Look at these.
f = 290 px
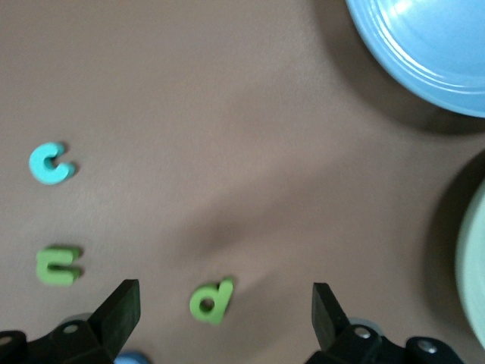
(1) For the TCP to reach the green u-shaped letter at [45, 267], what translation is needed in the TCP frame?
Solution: The end effector reaches the green u-shaped letter at [45, 267] with its fingertips after moving 12.2 cm left, 0.5 cm up and 2.9 cm forward.
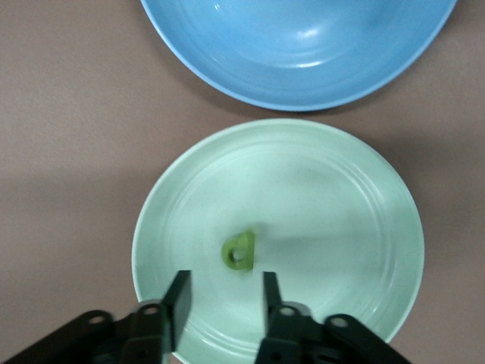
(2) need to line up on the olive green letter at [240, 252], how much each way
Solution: Lining up the fingers on the olive green letter at [240, 252] means moving them 0.7 cm right and 1.1 cm up.
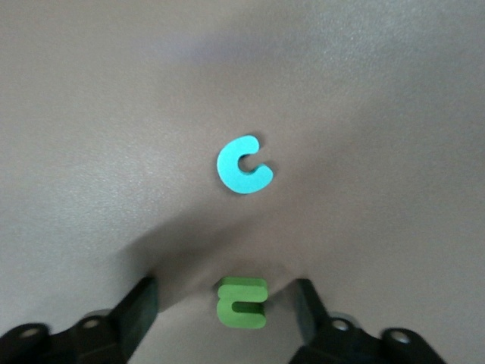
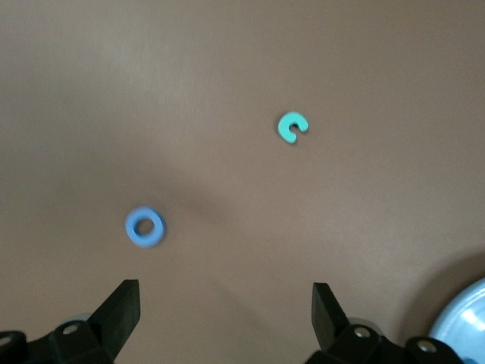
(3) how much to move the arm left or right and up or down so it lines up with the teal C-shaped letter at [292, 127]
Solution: The alignment correction needed for the teal C-shaped letter at [292, 127] in the tool frame is 5.2 cm right and 10.4 cm up.
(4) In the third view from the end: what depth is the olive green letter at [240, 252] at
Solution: The distance between the lens and the olive green letter at [240, 252] is 20.8 cm.
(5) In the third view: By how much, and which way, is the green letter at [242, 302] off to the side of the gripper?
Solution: Seen from the wrist camera, the green letter at [242, 302] is offset from the fingertips by 0.9 cm right.
